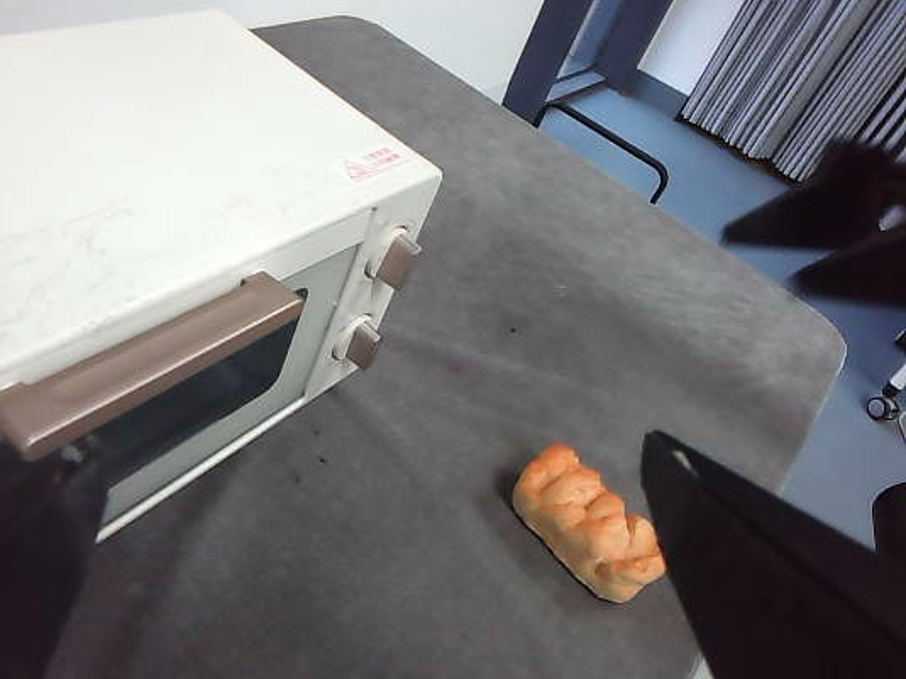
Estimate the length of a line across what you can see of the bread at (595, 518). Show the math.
Actual size ≈ 5.6 cm
Opposite edges: (557, 557), (617, 497)
Apparent size = √((617 - 557)² + (557 - 497)²) = 85 px
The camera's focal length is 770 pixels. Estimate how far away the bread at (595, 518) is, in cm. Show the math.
Depth = focal length × actual size / apparent size = 770 × 5.6 / 85 = 50.7 cm
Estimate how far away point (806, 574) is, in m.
0.082
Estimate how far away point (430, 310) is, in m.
0.691
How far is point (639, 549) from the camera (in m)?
0.491
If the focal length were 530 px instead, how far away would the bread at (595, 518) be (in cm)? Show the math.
Depth = focal length × actual size / apparent size = 530 × 5.6 / 85 = 34.9 cm
